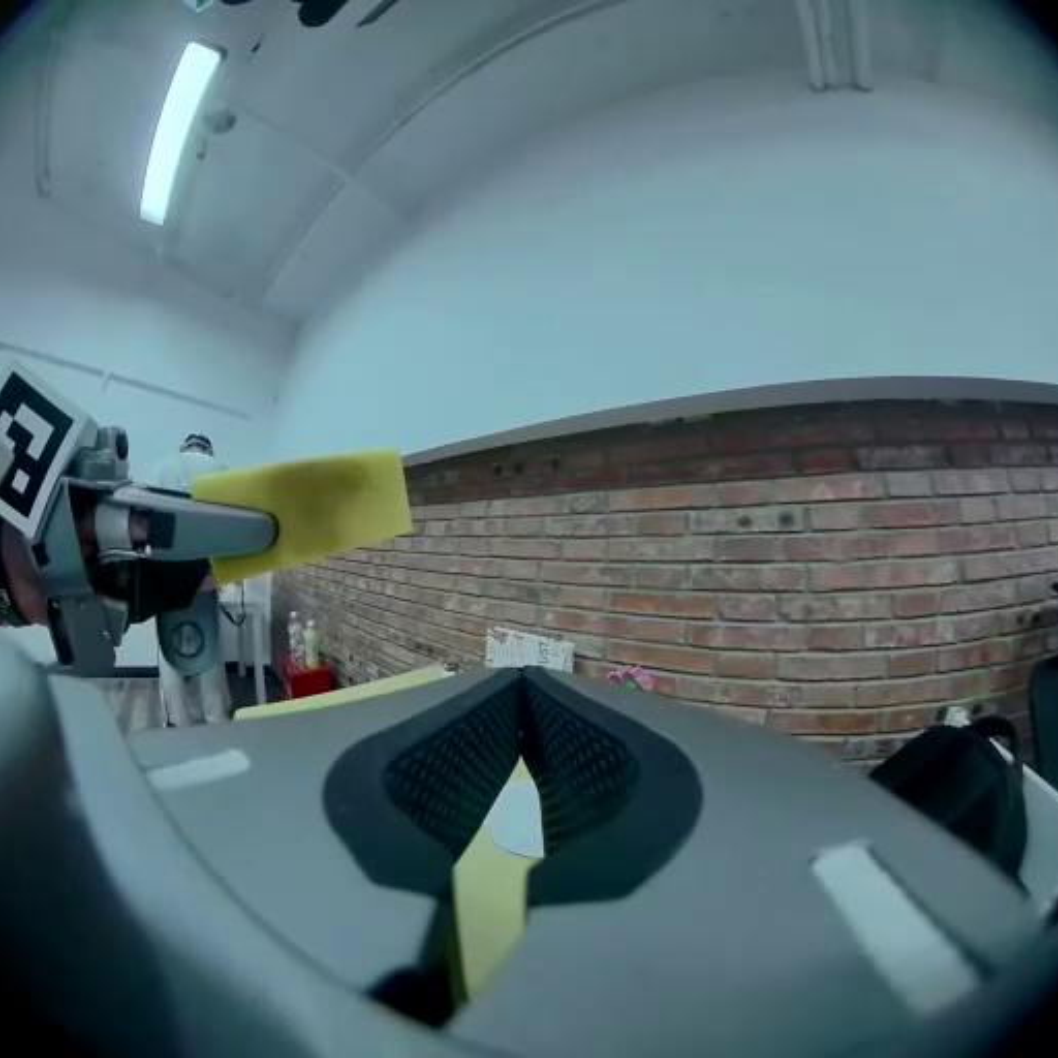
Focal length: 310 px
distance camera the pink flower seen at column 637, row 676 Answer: approx. 56.8 centimetres
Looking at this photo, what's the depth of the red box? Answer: approx. 115.4 centimetres
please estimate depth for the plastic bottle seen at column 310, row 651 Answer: approx. 123.0 centimetres
